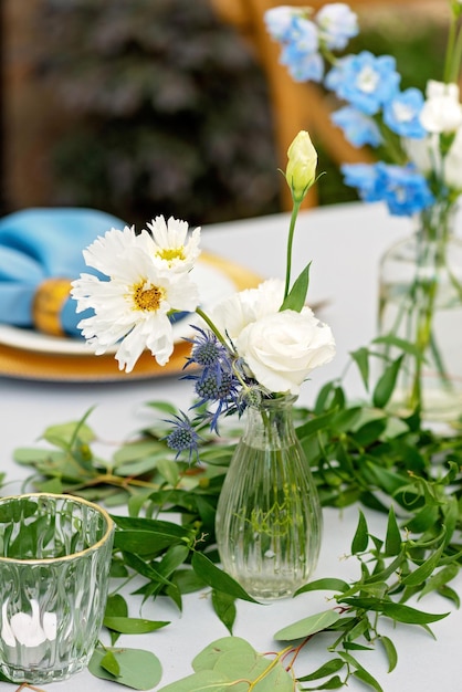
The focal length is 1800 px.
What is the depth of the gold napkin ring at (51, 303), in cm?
139.7
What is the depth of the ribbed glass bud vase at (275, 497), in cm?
100.8
